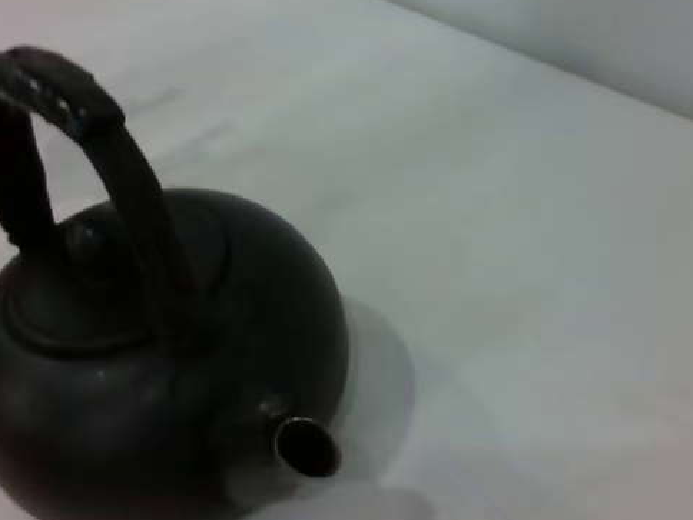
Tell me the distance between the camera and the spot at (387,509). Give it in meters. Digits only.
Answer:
0.373
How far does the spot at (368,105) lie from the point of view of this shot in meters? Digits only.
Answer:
0.590
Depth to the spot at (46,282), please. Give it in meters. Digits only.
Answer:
0.348
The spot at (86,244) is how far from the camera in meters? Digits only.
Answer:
0.343
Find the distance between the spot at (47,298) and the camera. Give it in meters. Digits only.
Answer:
0.342
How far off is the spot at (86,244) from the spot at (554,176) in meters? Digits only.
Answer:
0.282
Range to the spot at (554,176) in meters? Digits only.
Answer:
0.509
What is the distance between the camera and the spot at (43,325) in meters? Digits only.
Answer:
0.334
